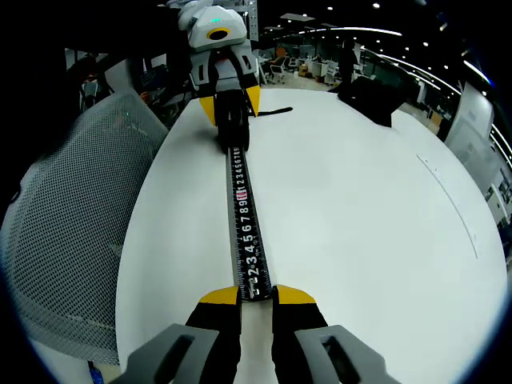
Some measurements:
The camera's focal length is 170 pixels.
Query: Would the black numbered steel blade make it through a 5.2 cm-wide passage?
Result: Yes.
